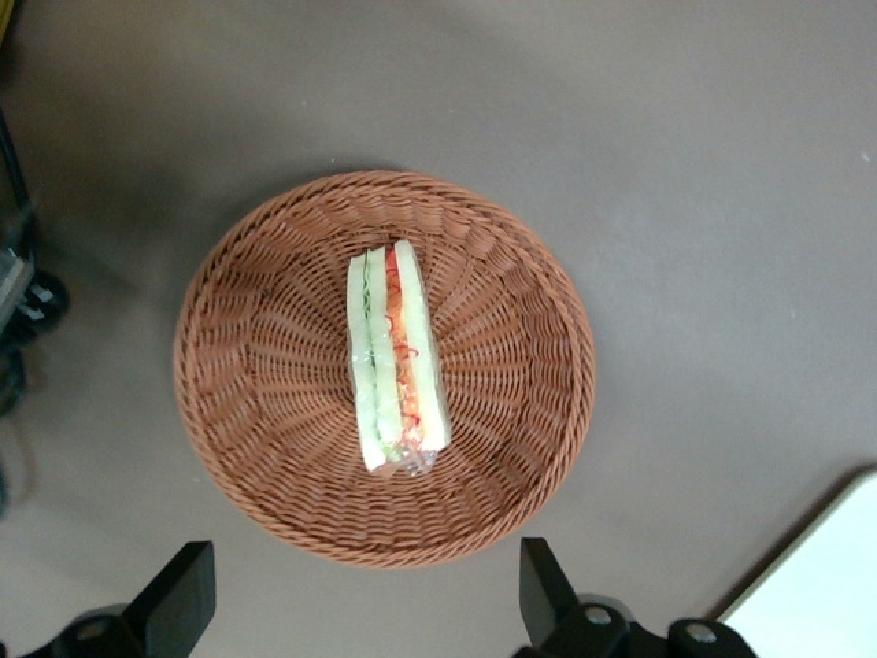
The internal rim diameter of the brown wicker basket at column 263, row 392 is 27 cm.
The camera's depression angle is 76 degrees.
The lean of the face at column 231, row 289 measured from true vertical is 32 degrees.
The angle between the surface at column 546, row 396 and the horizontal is 64 degrees.
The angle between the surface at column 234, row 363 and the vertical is 35 degrees.
